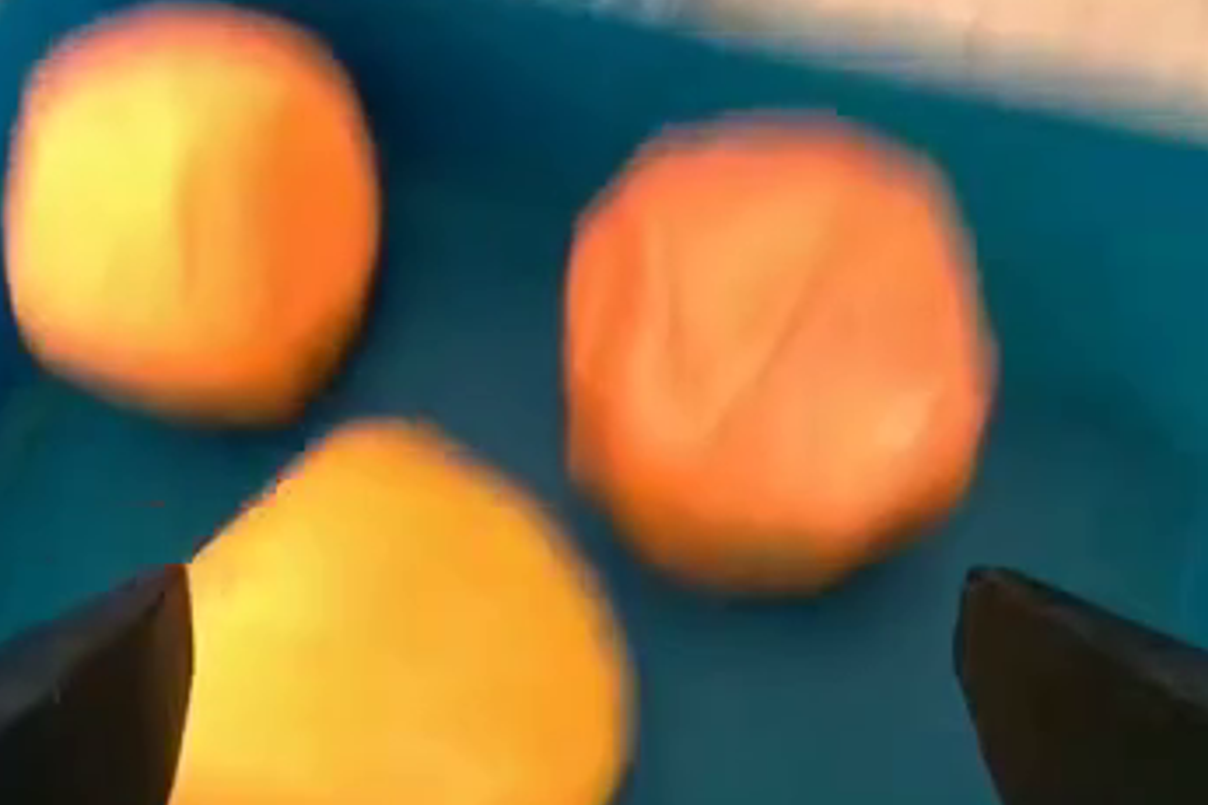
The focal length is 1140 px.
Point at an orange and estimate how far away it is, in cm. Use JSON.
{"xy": [190, 218], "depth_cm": 20.5}
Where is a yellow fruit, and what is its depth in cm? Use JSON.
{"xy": [411, 705], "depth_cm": 15.5}
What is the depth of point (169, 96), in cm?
20.7
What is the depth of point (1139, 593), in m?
0.209
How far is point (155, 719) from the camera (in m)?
0.096
